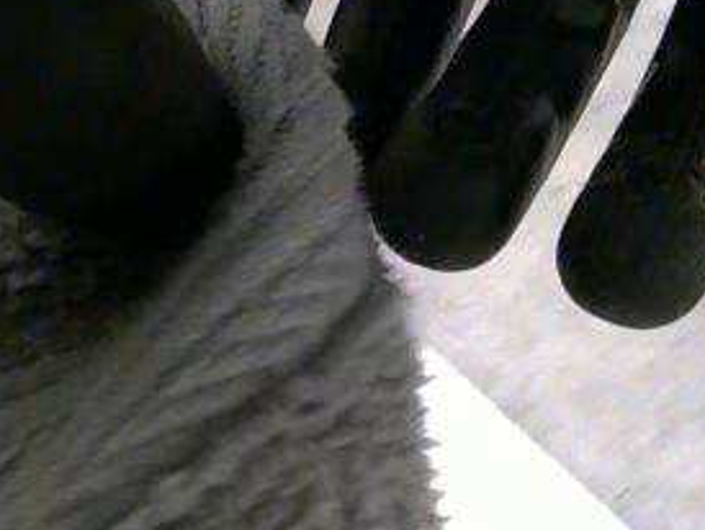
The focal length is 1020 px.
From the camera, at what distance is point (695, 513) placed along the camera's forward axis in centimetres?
64.8

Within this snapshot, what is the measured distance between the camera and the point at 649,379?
2.114 feet

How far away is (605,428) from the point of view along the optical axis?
0.66 meters

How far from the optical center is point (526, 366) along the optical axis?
2.216ft

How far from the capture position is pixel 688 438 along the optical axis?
0.64 m

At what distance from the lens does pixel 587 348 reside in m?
0.66
